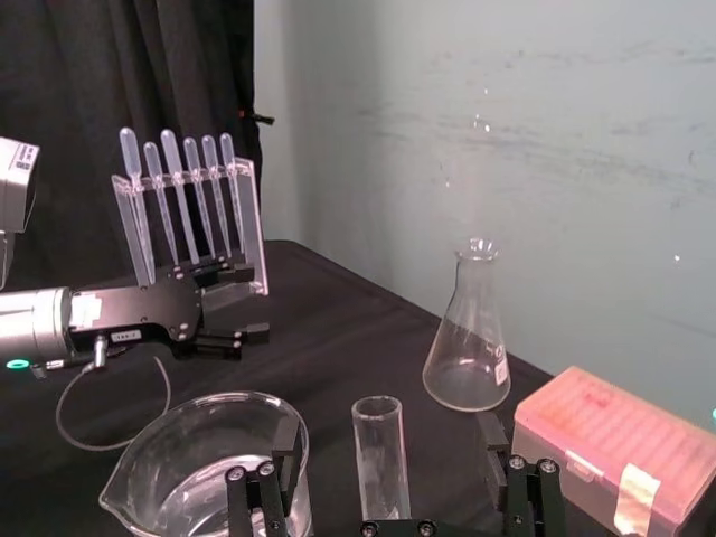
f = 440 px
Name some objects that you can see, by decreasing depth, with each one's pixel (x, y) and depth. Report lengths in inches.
1. plastic transfer pipette: [226, 142]; 21.7 in
2. plastic transfer pipette: [210, 157]; 21.5 in
3. plastic transfer pipette: [190, 149]; 20.6 in
4. plastic transfer pipette: [168, 139]; 19.6 in
5. plastic transfer pipette: [151, 151]; 19.3 in
6. plastic transfer pipette: [128, 140]; 18.2 in
7. glass Erlenmeyer flask: [465, 369]; 15.8 in
8. pink pipette tip box: [633, 465]; 11.3 in
9. clear glass beaker: [170, 480]; 10.1 in

